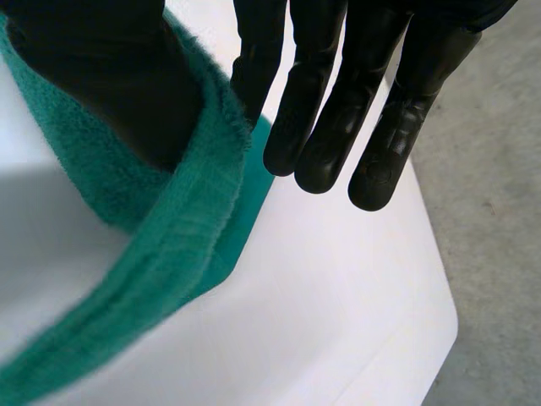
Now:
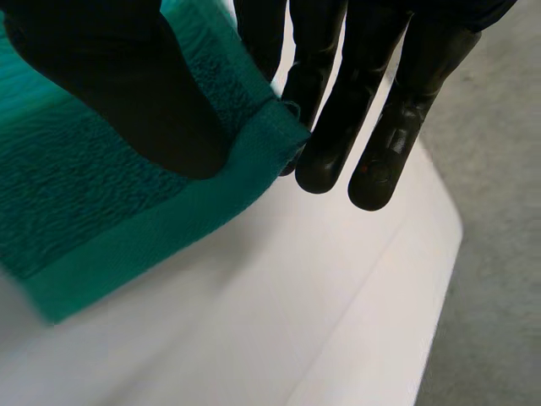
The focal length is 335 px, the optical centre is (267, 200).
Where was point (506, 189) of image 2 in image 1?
[505, 307]
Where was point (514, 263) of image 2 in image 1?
[500, 374]
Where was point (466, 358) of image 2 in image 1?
out of view
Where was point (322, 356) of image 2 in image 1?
out of view
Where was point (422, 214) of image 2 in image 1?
[421, 316]
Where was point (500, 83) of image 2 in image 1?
[515, 217]
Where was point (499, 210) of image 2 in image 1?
[494, 323]
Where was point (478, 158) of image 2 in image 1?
[485, 273]
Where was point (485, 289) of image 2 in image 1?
[469, 389]
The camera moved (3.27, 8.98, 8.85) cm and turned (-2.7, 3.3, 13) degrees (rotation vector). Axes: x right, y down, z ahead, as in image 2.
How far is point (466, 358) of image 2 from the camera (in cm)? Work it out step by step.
Match in image 1: out of view, so can't triangulate
Depth ≈ 73.9 cm
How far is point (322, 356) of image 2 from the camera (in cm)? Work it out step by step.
Match in image 1: out of view, so can't triangulate
Depth ≈ 26.2 cm
